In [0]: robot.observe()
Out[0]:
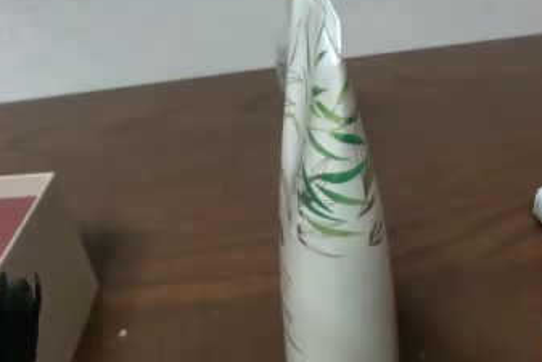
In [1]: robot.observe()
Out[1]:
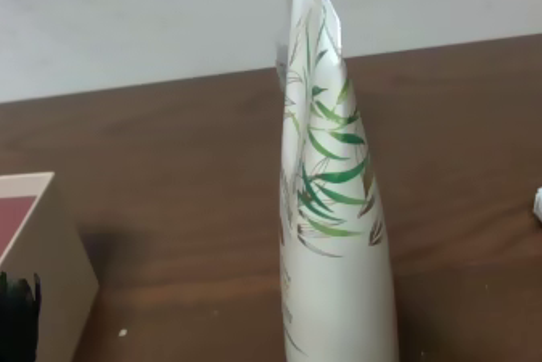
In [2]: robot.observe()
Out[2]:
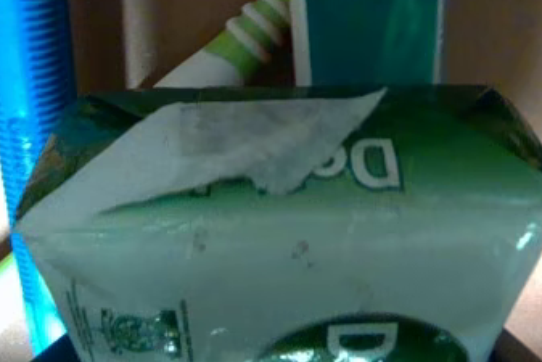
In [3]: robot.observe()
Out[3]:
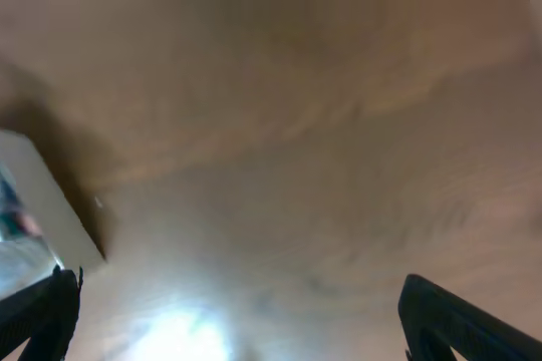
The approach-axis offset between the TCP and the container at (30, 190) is 23 cm.
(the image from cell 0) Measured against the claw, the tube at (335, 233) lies right.
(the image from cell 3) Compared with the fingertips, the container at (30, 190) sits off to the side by 22 cm left.
